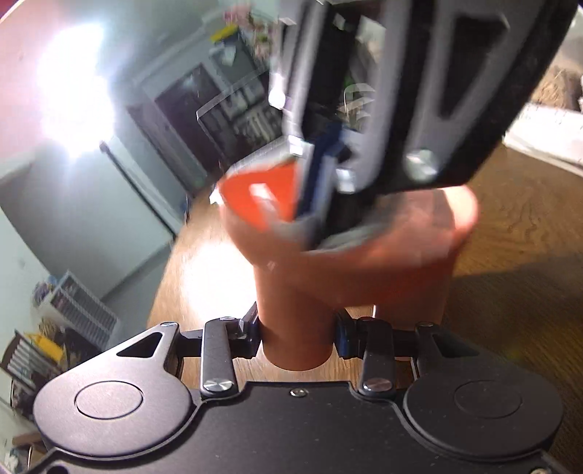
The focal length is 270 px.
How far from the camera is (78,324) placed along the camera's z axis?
2110 millimetres

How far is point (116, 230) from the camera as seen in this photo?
3159 mm

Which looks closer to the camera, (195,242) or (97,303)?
(195,242)

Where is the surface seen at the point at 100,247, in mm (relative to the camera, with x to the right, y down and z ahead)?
(-2801, 90, 3133)

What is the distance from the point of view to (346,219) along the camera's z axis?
0.299ft

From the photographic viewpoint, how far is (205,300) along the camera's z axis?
1.228 feet

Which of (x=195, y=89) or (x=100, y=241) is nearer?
(x=100, y=241)

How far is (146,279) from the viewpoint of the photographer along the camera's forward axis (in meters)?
3.193

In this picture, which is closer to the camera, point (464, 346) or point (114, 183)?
point (464, 346)

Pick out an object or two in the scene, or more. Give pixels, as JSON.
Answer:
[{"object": "orange bowl", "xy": [349, 276]}, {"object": "white power strip", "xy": [547, 123]}]

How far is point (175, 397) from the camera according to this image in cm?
5.3

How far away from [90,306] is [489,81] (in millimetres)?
3464

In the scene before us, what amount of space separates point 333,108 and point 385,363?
0.087 m

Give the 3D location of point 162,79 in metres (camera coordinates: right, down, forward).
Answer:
(-2.298, -2.741, 3.606)

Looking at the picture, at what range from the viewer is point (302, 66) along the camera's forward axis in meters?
0.084

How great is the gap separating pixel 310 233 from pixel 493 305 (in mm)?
161

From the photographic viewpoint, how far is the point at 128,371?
0.058 m

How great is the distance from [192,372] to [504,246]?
34.1cm
